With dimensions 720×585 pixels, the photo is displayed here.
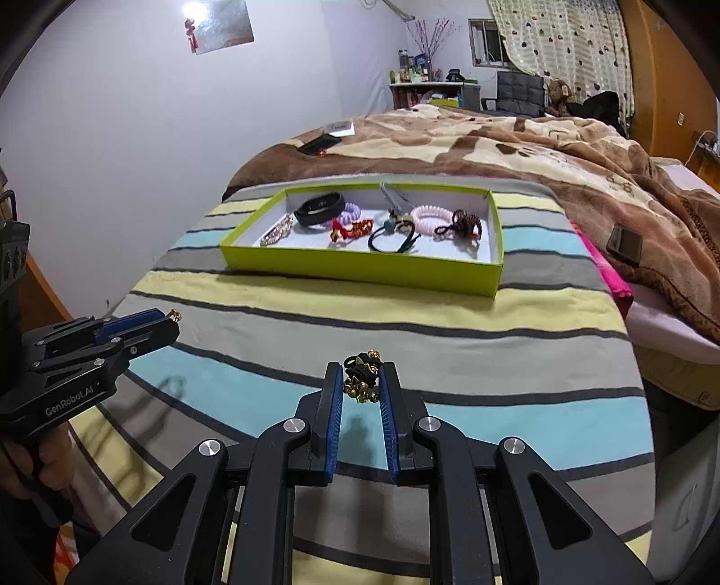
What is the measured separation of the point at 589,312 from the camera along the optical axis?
6.57 inches

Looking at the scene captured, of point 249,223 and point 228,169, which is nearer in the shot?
point 249,223

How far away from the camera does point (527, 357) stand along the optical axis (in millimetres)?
158

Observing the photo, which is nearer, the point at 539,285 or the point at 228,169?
the point at 539,285

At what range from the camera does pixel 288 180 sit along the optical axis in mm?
728

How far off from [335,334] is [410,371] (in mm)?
62

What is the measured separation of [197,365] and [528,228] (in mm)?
355

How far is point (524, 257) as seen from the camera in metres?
0.23

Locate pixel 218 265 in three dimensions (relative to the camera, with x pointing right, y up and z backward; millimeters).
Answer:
(-170, 44, -305)

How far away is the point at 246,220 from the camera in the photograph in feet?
1.01

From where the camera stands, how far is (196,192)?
1.28 meters

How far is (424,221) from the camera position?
0.30 m

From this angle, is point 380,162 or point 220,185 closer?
point 380,162

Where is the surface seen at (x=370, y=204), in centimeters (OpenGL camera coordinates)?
(1.5, 12.5, -33.7)

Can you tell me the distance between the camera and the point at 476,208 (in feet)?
0.95

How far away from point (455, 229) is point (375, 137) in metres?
0.80

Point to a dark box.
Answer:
(623, 243)

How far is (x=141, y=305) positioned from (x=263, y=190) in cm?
31.2
